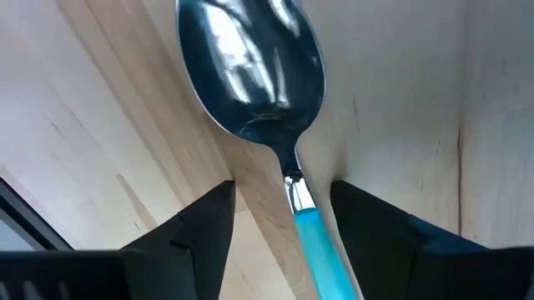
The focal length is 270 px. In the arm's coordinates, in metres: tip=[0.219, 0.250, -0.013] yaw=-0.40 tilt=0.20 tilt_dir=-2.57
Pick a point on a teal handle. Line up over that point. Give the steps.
Teal handle: at (309, 216)
Going straight down, the gripper lands at: (293, 197)
Offset right in the image ≈ 0.007 m
Offset up in the image ≈ 0.002 m
Image right, in the arm's axes = (cos(yaw), sin(yaw)) = (cos(-0.40), sin(-0.40)) = (0.921, -0.389)
Image up, in the arm's axes = (-sin(yaw), cos(yaw)) = (0.389, 0.921)
Move = offset right × image right + offset up × image up = 0.007 × (0.921, -0.389) + 0.002 × (0.389, 0.921) = (0.007, -0.001) m
New position = tip + move = (0.219, 0.250) + (0.007, -0.001) = (0.226, 0.249) m
Length of the move = √(0.007² + (-0.001)²) = 0.007 m
Lined up before the move (within 0.02 m)? 0.007 < 0.02, so yes
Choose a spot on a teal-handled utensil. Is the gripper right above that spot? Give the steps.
Teal-handled utensil: at (256, 105)
Going straight down, the gripper lands at: (293, 197)
Offset right in the image ≈ -0.013 m
Offset up in the image ≈ 0.040 m
Image right, in the arm's axes = (cos(yaw), sin(yaw)) = (cos(-0.40), sin(-0.40)) = (0.921, -0.389)
Image up, in the arm's axes = (-sin(yaw), cos(yaw)) = (0.389, 0.921)
Move = offset right × image right + offset up × image up = -0.013 × (0.921, -0.389) + 0.040 × (0.389, 0.921) = (0.004, 0.042) m
New position = tip + move = (0.219, 0.250) + (0.004, 0.042) = (0.223, 0.292) m
Length of the move = √(0.004² + 0.042²) = 0.042 m
Lined up (within 0.02 m)? 0.042 ≥ 0.02, so no
